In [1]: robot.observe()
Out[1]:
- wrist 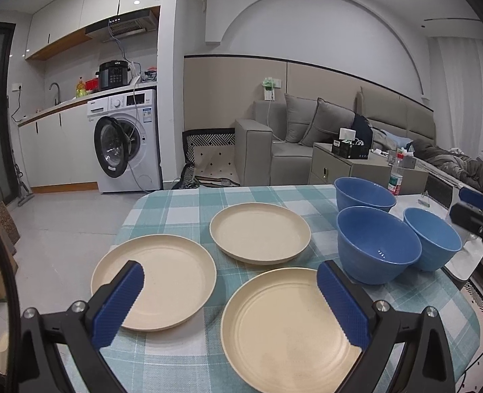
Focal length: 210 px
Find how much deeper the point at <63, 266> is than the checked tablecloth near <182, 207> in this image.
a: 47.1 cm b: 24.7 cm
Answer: b
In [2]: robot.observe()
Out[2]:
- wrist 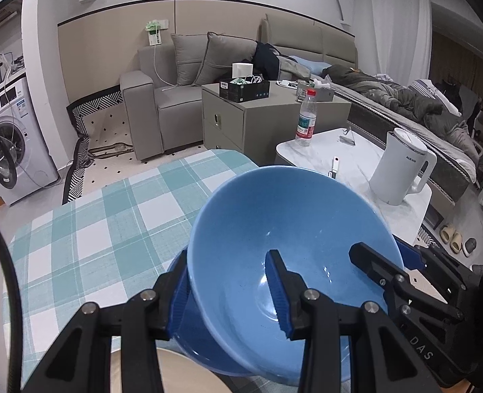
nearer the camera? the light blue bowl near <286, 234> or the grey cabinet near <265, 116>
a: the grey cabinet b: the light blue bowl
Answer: b
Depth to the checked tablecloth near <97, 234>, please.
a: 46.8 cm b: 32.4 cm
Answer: b
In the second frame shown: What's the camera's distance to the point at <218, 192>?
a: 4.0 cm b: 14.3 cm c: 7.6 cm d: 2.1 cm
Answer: b
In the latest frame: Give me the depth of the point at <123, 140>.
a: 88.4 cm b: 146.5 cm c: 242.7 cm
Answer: b
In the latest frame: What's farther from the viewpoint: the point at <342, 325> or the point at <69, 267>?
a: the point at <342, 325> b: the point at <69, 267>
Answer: b
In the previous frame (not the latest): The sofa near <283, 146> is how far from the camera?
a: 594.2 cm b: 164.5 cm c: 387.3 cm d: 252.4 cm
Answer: b
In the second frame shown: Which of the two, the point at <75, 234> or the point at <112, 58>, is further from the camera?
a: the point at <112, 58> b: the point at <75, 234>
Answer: a
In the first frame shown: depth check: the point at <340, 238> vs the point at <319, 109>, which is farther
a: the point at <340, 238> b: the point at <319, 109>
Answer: b
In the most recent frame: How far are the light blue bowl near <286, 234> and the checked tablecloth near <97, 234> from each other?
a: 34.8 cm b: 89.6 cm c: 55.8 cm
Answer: a
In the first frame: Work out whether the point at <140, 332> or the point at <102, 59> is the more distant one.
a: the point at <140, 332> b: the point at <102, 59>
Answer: b
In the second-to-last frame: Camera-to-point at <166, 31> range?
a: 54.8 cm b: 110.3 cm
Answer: b
